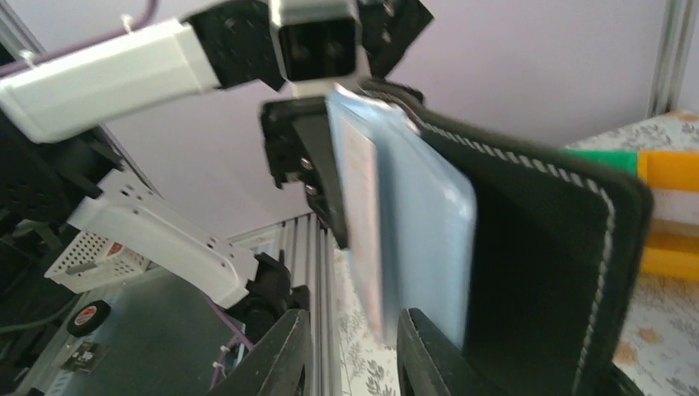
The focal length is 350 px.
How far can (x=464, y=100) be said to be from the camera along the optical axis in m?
0.658

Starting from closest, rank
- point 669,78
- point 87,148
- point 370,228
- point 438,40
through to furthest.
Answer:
point 370,228, point 87,148, point 438,40, point 669,78

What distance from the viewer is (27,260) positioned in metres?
1.869

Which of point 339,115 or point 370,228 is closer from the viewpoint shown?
point 370,228

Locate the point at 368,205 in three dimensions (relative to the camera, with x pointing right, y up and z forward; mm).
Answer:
(6, -2, 129)

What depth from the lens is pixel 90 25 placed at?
21.39 inches

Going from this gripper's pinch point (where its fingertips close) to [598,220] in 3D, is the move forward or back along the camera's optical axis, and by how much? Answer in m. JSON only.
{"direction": "back", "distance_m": 0.029}

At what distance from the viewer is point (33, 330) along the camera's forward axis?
1.417m

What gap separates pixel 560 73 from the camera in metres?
0.644

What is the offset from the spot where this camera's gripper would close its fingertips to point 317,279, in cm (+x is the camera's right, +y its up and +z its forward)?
(-6.1, -10.4, 53.1)

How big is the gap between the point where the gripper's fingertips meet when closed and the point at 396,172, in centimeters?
4.8

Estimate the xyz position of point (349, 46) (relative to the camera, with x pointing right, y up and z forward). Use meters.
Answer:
(-0.001, 0.081, 0.186)

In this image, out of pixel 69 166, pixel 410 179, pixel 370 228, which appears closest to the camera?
pixel 410 179

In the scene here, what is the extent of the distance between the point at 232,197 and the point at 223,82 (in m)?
0.505

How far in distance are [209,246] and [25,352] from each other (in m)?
1.654

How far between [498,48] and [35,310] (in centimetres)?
198.8

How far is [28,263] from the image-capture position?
6.119 ft

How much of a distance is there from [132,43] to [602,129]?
82.1 centimetres

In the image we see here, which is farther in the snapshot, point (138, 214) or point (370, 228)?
point (138, 214)

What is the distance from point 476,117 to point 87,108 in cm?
60.9

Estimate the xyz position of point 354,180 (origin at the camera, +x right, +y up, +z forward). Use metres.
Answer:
(0.002, 0.009, 0.145)

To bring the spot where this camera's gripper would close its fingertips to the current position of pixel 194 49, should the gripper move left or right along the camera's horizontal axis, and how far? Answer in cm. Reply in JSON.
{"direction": "left", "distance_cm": 11.8}

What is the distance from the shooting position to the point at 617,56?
2.081 ft

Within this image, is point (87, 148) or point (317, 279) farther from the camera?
point (317, 279)

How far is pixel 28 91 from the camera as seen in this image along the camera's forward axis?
27.4 centimetres

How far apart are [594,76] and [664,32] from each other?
0.119 m

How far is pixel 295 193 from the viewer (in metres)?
0.757
